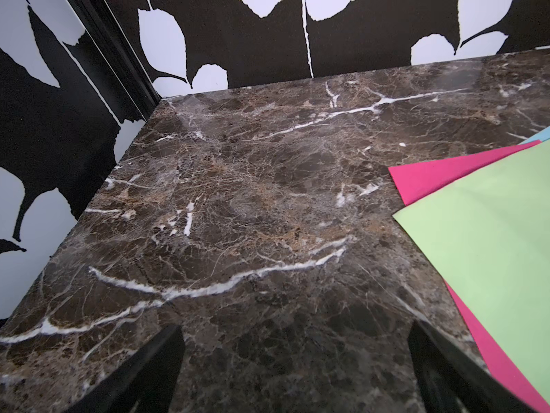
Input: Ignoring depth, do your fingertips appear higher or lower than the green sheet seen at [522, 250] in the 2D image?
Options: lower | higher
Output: lower
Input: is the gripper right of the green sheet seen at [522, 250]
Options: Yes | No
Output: No
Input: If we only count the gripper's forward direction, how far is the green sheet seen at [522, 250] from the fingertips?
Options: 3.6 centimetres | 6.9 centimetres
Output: 6.9 centimetres
